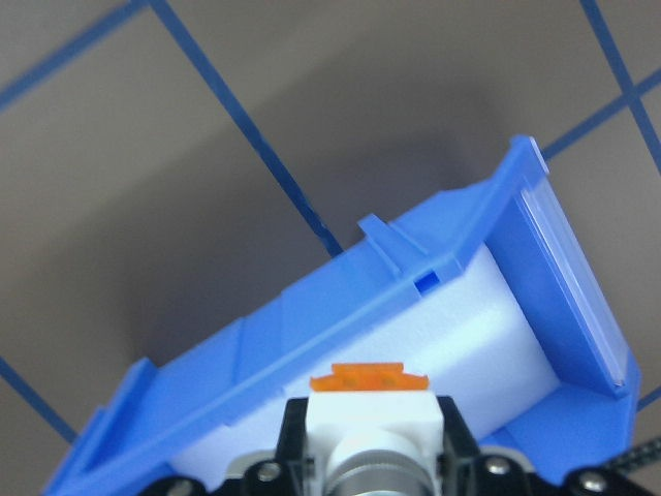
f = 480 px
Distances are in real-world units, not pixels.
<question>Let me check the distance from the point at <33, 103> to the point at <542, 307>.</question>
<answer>The distance is about 14.4 inches.</answer>
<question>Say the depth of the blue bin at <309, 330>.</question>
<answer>I'd estimate 9.2 inches.</answer>
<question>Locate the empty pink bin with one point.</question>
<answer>This image doesn't seem to have an empty pink bin in it.</answer>
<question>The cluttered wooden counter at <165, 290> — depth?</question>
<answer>This image doesn't seem to have a cluttered wooden counter in it.</answer>
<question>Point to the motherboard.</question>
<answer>No motherboard in view, so I can't say.</answer>
